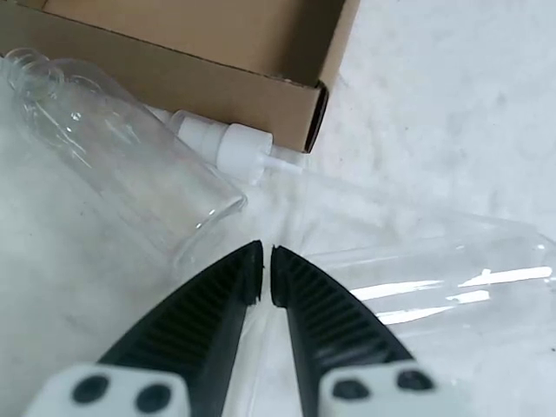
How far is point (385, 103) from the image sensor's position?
21.7 cm

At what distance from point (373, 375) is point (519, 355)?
0.140 m

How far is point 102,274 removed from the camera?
0.169m

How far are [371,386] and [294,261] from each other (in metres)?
0.058

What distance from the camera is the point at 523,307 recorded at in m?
0.188

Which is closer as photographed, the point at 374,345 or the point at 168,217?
the point at 374,345

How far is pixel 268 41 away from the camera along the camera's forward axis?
0.219m

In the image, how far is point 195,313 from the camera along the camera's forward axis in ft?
0.332

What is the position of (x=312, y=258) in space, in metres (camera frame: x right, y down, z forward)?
(0.013, 0.024, 0.187)

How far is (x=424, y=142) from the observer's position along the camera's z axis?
0.212 metres

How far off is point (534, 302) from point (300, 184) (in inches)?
4.97

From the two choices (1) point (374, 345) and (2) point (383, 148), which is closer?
(1) point (374, 345)

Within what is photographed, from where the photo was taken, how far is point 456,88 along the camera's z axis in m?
0.224

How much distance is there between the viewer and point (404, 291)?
186mm

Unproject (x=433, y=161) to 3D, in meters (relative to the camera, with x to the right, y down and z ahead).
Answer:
(0.078, -0.025, 0.209)

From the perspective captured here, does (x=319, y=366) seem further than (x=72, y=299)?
No

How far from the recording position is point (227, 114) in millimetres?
177

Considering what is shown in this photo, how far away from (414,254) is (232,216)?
9.0 centimetres

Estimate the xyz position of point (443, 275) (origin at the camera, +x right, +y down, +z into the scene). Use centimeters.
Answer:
(7.6, 3.2, 18.9)

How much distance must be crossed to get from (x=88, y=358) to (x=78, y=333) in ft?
0.036

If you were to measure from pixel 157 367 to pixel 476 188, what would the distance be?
18.3 cm
